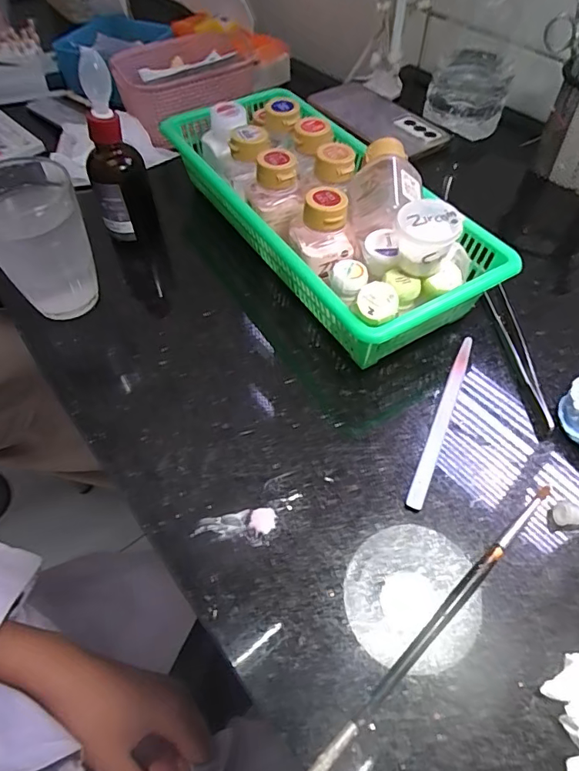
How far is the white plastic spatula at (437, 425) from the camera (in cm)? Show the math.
Endpoints: (470, 337), (411, 511)
Physical size ≈ 11.7 cm
Size in the image = √((470 − 411)² + (511 − 337)²) = 184 px
Focal length ≈ 480 px
Depth = focal length × physical size / size in the image = 480 × 11.7 / 184 = 30.5 cm
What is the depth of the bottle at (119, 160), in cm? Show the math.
Endpoints: (86, 47), (144, 246)
Physical size ≈ 15.9 cm
Size in the image = √((144 − 86)² + (246 − 47)²) = 207 px
Depth = focal length × physical size / size in the image = 480 × 15.9 / 207 = 36.9 cm
